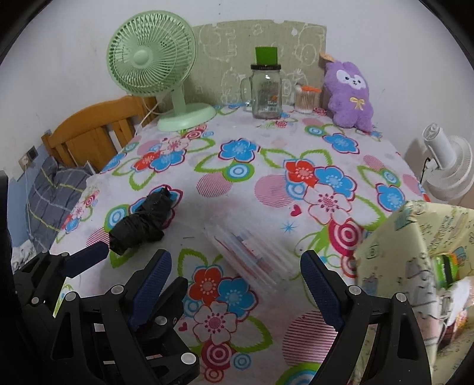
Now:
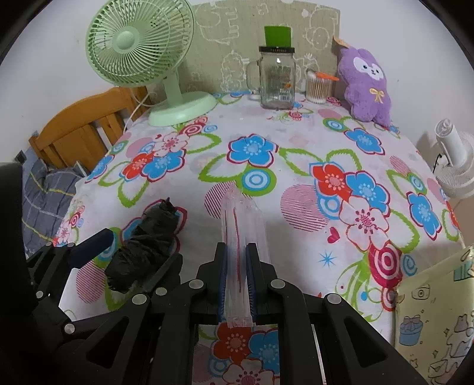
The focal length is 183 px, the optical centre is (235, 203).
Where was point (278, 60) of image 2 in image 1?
[267, 76]
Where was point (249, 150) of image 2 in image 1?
[236, 150]
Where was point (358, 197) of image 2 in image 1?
[323, 184]
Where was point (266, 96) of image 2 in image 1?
[258, 107]
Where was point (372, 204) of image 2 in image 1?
[337, 190]
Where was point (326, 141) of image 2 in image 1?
[304, 143]
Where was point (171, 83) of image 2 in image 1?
[177, 95]
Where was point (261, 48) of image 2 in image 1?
[252, 66]
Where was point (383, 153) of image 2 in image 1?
[357, 152]
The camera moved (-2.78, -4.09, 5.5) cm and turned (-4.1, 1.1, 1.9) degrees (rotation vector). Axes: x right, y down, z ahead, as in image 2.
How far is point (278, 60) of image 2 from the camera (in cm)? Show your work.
Match in image 1: (267, 76)
Lens distortion: too large to triangulate
Depth by eye ≈ 25.6 cm
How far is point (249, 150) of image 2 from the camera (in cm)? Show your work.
Match in image 1: (236, 150)
Lens distortion: small
With the camera's turn undone = (236, 150) rotated by (4.1, -1.1, -1.9) degrees = (230, 136)
Parallax in x = 230 − 249 = -19 px
Pixels from centre = 230 − 235 = -5 px
Depth = (focal length × move right − pixels from centre × move ahead) ÷ parallax = (183 × (-2.78) − (-5) × 5.5) ÷ (-19) = (-508.74 − (-27.5)) ÷ (-19) = -481.24 ÷ (-19) = 25.3 cm
